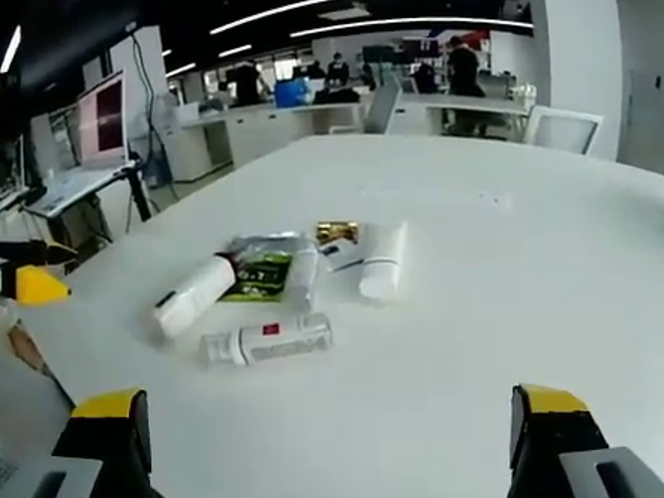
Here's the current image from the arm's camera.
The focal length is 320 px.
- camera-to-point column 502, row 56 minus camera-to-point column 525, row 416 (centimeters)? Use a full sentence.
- The difference in camera distance, point column 502, row 56 minus point column 525, row 416, is 448 centimeters.
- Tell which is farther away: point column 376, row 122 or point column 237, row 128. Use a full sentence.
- Of point column 376, row 122 and point column 237, row 128, the more distant from the viewpoint is point column 237, row 128.
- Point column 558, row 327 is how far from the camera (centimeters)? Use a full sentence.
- Point column 558, row 327 is at a depth of 26 centimeters.
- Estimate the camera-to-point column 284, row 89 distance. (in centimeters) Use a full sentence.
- Point column 284, row 89 has a depth from the camera of 265 centimeters.
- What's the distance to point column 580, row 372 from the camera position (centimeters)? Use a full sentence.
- Measured from the camera, point column 580, row 372 is 21 centimeters away.
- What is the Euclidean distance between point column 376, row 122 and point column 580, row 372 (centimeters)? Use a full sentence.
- The 3D distance between point column 376, row 122 and point column 580, row 372 comes to 214 centimeters.
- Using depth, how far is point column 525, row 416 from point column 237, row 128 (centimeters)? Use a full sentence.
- Taking depth into account, point column 525, row 416 and point column 237, row 128 are 325 centimeters apart.
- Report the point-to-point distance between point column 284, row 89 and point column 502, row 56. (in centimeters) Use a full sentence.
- The actual distance between point column 284, row 89 and point column 502, row 56 is close to 468 centimeters.
